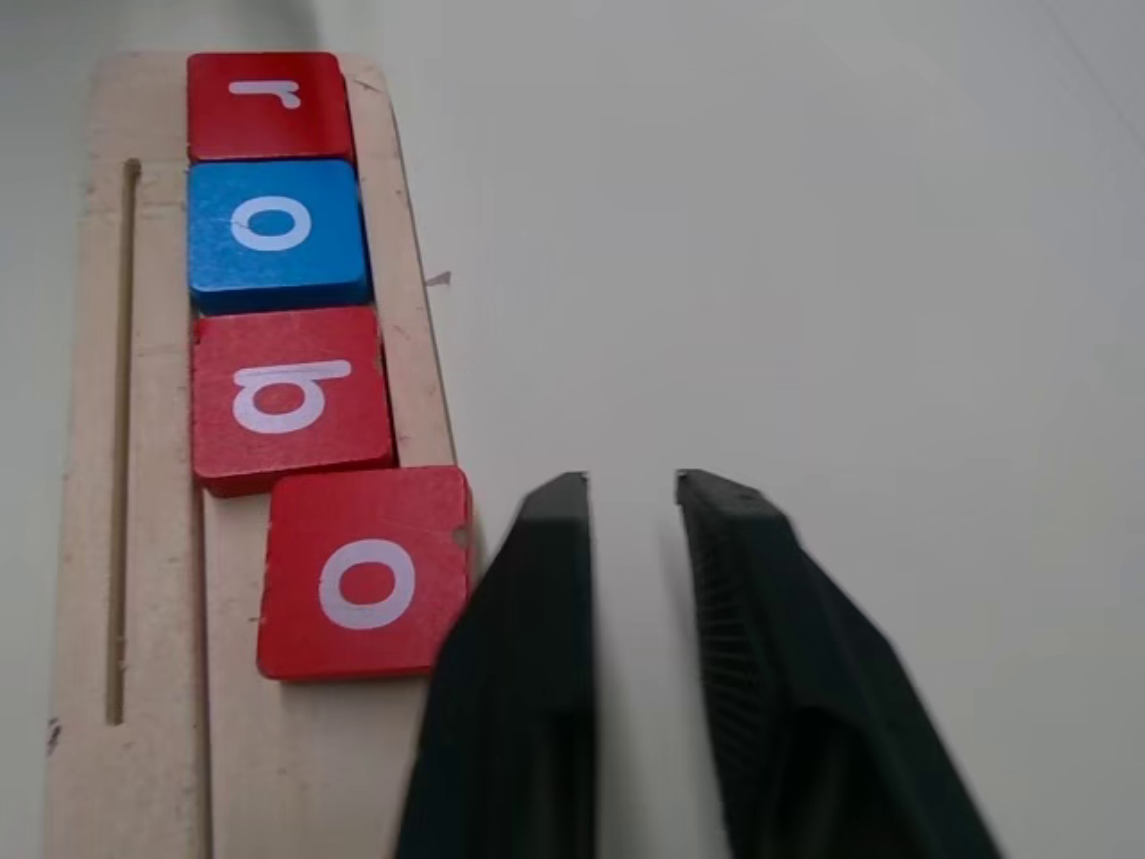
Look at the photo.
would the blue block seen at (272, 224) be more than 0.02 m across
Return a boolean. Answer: true
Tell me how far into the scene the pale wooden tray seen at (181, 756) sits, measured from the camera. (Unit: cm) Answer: Maybe 10.3 cm.
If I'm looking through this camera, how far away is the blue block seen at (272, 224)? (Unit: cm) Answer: Maybe 13.7 cm.
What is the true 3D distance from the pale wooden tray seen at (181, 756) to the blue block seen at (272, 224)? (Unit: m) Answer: I get 0.095 m.
